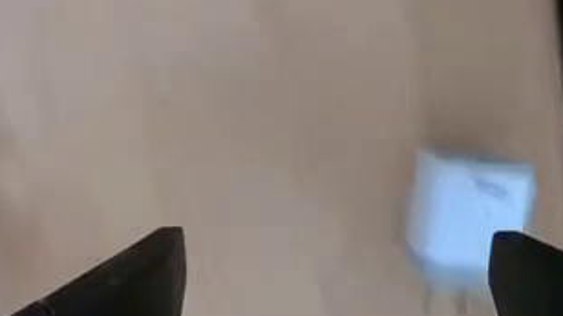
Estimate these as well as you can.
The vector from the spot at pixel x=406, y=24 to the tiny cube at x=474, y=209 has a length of 0.064m.
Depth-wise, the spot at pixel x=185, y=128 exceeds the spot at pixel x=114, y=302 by 0.128m.
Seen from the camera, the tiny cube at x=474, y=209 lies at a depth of 0.184m.
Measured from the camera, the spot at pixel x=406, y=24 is 0.198m away.
